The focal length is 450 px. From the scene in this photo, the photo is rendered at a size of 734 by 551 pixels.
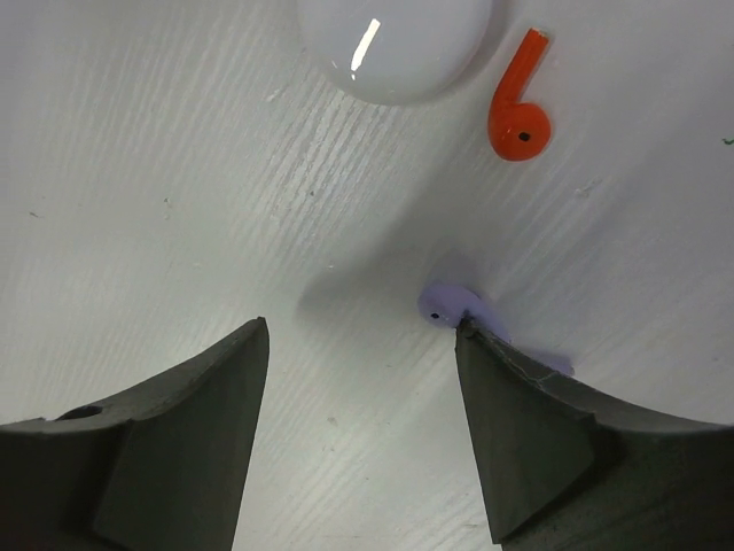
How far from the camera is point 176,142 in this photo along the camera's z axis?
15.4 cm

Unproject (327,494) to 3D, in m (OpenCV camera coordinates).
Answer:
(-0.017, 0.096, 0.197)

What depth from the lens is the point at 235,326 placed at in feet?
0.577

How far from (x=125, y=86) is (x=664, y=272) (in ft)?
0.594

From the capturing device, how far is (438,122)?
12.9 cm

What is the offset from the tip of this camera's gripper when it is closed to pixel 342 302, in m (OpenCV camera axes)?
(-0.007, -0.008, 0.010)

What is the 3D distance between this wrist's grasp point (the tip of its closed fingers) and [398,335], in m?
0.016

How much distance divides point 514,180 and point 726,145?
52mm

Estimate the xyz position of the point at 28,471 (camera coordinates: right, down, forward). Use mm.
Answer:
(-37, 21, 48)

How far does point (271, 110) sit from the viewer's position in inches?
5.55

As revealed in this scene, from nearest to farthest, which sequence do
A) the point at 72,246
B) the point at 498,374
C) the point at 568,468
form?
the point at 568,468 < the point at 498,374 < the point at 72,246

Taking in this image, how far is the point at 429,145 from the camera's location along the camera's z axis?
0.132 m

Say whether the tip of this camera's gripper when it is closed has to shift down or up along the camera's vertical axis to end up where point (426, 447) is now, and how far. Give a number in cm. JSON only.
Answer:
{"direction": "down", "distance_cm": 4.9}

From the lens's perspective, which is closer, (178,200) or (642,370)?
(642,370)

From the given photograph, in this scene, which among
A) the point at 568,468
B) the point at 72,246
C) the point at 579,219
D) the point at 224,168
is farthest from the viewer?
the point at 72,246

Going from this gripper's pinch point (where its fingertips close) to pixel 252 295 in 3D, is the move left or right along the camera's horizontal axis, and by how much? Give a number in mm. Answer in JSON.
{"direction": "left", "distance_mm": 41}

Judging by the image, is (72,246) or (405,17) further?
(72,246)

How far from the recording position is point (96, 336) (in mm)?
199

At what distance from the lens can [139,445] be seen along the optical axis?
0.065 metres

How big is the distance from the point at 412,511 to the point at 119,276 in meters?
0.156

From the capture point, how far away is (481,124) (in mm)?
127

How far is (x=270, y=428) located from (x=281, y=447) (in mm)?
10

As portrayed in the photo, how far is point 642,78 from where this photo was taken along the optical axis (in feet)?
0.370

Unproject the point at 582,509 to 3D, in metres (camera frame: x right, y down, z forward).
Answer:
(0.032, 0.035, 0.067)

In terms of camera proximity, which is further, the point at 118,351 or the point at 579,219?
the point at 118,351

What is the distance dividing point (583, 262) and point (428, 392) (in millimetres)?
70

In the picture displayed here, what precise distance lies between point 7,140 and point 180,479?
16.7 cm
